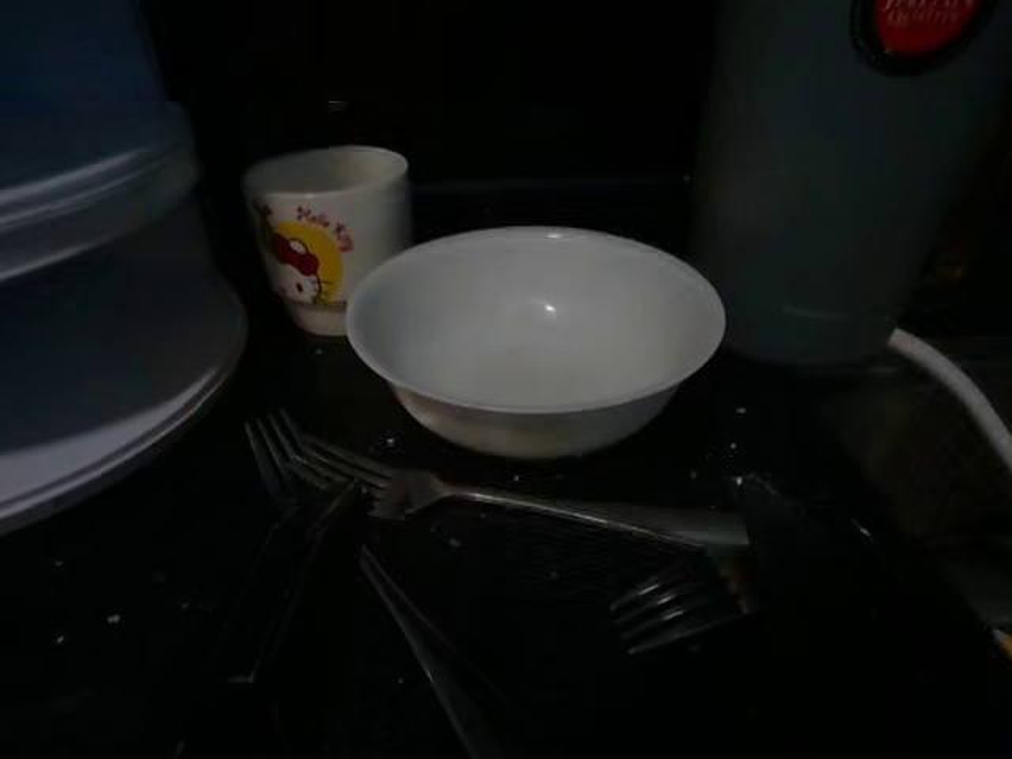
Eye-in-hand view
Prompt: Would a 7 centimetres slot accommodate the white ceramic bowl widthwise?
Response: no

Prompt: what depth is the white ceramic bowl at
Say it as you would aloud.
Response: thirty-two centimetres

Prompt: Can you tell how far the fork at x=402, y=490 is from the camera? Say it as you would aloud.
Response: twenty-five centimetres

